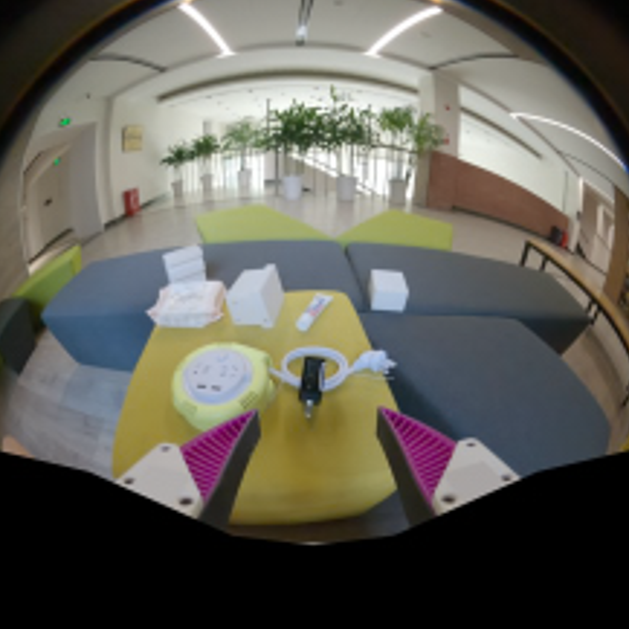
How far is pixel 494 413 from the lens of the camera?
343mm

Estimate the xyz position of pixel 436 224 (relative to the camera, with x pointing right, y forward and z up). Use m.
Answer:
(0.741, 1.349, 0.548)

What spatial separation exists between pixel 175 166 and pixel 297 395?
638.9 centimetres

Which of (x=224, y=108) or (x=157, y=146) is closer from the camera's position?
(x=157, y=146)

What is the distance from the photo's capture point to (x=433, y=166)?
3615mm

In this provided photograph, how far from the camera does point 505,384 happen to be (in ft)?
1.291

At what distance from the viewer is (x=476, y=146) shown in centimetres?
436.5

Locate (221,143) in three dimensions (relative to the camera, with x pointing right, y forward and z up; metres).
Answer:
(-2.136, 4.561, 3.953)

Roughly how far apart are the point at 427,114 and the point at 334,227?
297.9 cm

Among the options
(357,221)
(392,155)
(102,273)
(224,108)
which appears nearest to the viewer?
(102,273)

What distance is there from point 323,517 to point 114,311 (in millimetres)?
752

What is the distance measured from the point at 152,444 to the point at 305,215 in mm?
3094

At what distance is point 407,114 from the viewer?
292.6 cm

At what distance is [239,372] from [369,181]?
5162 mm

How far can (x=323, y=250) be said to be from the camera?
887 mm

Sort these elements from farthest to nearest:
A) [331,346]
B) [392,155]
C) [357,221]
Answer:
1. [392,155]
2. [357,221]
3. [331,346]

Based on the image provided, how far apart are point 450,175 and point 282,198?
3.150m

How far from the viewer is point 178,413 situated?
29.9cm

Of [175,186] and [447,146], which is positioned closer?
[447,146]

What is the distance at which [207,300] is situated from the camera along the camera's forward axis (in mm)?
464

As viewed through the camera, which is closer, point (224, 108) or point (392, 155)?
point (392, 155)

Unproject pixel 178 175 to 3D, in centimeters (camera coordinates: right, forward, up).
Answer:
(-334.3, 485.3, 342.6)

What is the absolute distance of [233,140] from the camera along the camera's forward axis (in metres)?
4.526
